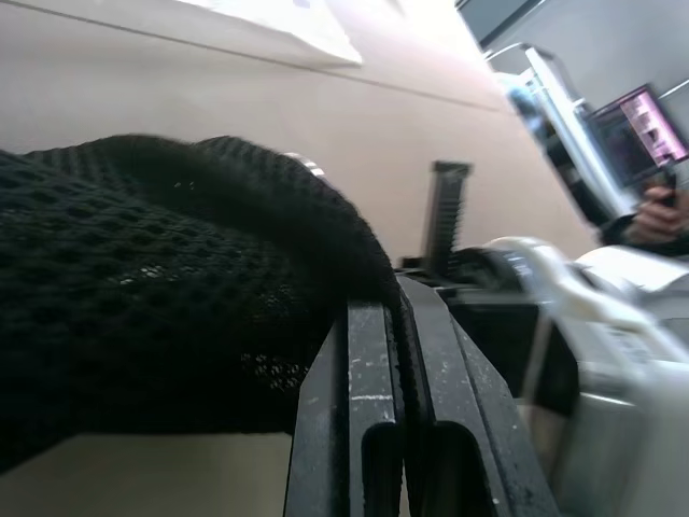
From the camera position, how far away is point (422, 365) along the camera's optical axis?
6.6 centimetres

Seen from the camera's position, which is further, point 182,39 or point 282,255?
point 182,39

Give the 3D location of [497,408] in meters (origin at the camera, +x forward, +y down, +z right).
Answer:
(0.061, 0.021, 0.022)

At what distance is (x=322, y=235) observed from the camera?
8.1 cm

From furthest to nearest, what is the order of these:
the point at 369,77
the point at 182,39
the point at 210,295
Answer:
1. the point at 369,77
2. the point at 182,39
3. the point at 210,295

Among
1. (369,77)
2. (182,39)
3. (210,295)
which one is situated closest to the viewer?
(210,295)

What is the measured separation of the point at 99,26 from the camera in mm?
171

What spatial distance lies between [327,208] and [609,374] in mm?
72

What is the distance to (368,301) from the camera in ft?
0.256

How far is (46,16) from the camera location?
6.18 inches

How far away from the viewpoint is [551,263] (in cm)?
14.2

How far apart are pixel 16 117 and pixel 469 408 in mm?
155

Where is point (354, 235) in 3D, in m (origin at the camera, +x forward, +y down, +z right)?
(0.080, -0.005, 0.002)

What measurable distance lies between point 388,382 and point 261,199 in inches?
1.76

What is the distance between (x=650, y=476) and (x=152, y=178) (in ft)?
0.418

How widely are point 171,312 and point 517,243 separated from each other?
0.427ft

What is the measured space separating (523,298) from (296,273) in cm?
7.4

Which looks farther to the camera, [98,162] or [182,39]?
[182,39]

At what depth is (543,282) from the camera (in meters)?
0.135

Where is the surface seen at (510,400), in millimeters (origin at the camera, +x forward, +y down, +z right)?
(63, 21, 25)

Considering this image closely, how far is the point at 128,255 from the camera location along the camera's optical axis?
0.250ft

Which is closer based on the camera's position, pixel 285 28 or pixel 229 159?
pixel 229 159

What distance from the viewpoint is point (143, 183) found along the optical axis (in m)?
0.095
